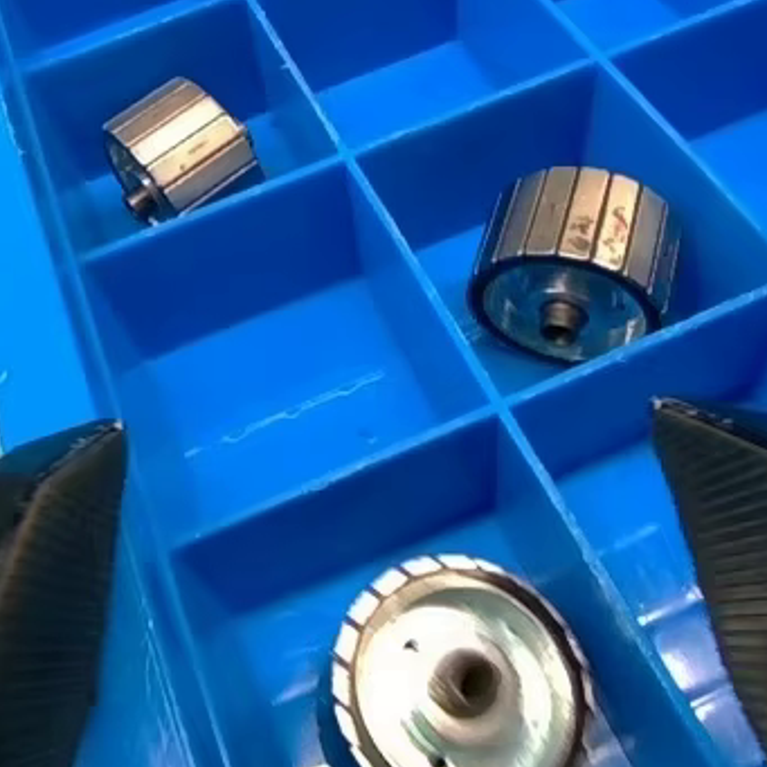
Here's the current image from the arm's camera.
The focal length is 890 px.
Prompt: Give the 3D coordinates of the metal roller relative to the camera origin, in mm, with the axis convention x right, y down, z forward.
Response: [47, -7, 152]

